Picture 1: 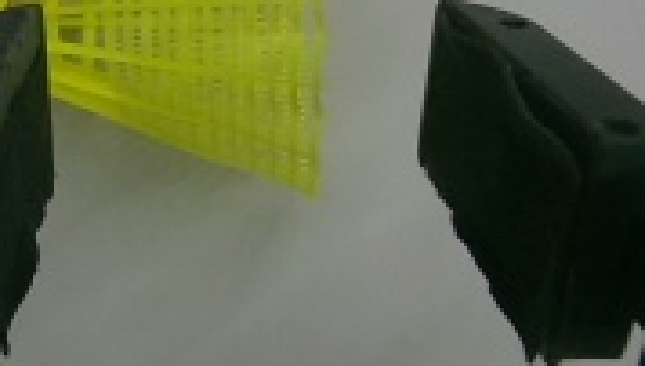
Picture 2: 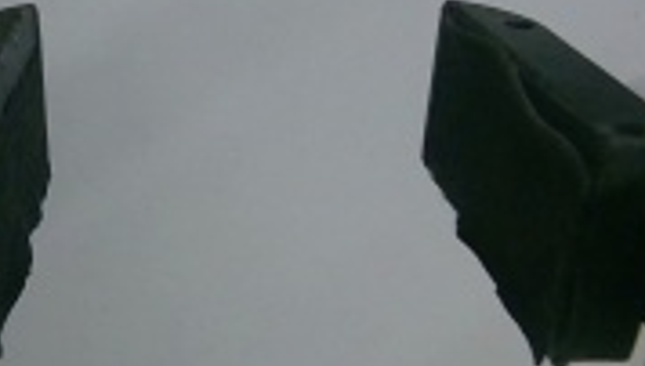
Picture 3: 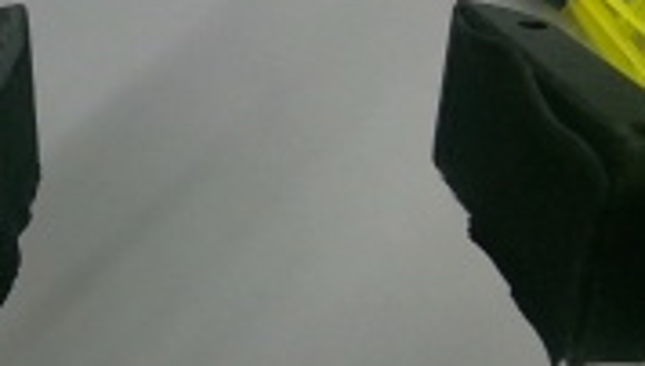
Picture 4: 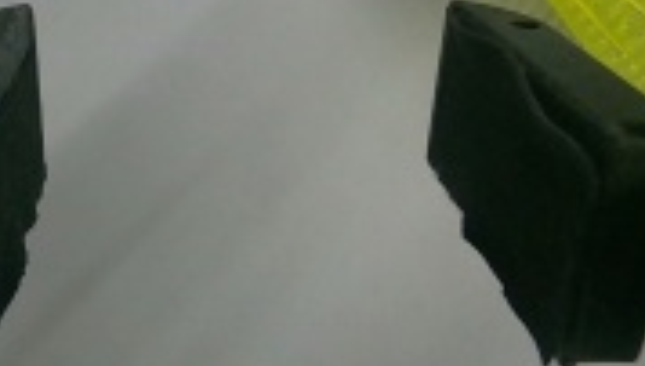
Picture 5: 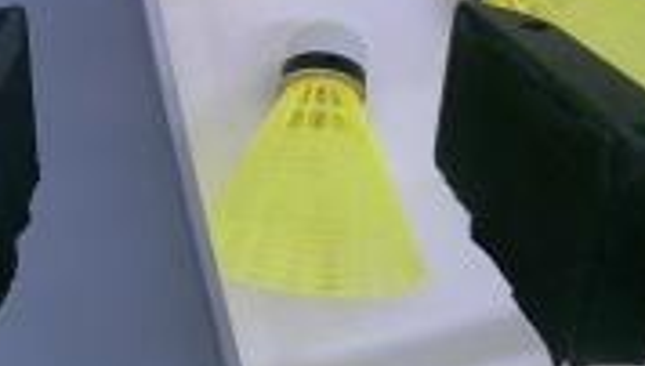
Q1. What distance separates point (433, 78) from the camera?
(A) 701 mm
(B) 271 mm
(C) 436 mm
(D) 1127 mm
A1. B

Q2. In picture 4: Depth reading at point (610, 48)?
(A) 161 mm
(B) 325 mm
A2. A

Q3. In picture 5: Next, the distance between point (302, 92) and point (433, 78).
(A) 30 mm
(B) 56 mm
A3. B

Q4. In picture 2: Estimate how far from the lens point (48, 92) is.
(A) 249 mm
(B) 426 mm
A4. A

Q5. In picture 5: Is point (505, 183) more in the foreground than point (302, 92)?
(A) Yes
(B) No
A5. A

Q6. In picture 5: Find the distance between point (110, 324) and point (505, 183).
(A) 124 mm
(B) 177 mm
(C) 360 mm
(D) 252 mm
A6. B

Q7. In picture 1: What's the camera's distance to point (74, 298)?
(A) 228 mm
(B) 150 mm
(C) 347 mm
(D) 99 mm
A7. B

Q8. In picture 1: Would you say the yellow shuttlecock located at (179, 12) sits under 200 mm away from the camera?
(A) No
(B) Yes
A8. B

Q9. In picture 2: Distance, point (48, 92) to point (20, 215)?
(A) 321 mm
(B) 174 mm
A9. B

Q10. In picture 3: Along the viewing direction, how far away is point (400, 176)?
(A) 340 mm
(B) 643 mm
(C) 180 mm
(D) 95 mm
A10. C

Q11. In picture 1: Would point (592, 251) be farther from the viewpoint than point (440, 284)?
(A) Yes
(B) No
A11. B

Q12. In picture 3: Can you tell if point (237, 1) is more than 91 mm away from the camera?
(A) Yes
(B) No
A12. A

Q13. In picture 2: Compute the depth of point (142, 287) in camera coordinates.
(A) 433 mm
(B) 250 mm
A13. B

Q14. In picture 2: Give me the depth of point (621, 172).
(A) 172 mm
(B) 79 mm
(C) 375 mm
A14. B

